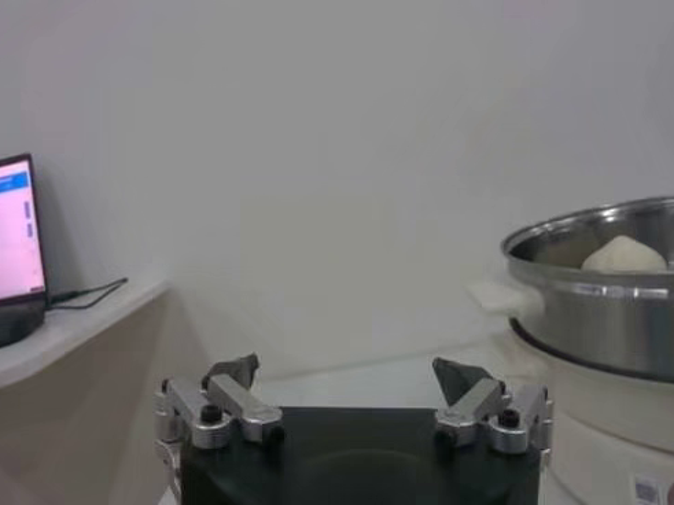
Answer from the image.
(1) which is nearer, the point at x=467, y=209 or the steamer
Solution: The steamer
